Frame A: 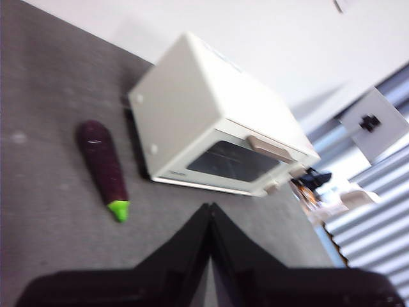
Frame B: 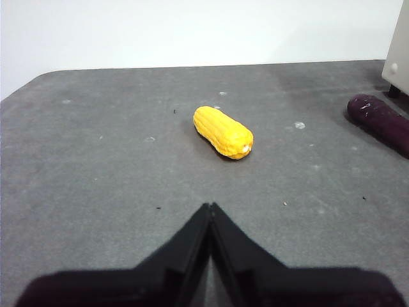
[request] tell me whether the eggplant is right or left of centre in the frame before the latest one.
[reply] left
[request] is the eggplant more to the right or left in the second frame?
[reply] right
